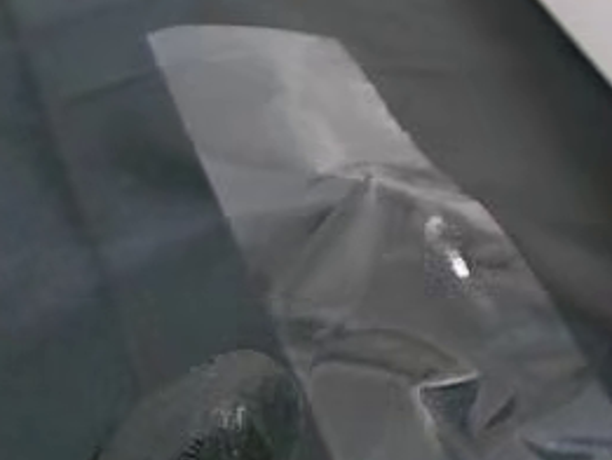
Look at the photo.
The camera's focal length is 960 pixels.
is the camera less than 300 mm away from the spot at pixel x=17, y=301 Yes.
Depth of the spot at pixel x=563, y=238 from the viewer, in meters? Around 0.218 m.
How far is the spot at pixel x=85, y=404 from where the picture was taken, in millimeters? Around 179 mm.
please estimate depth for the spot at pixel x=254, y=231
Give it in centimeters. Around 21.5 cm.
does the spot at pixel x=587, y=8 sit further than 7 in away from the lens Yes.
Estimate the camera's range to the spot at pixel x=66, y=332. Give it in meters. Around 0.193 m.
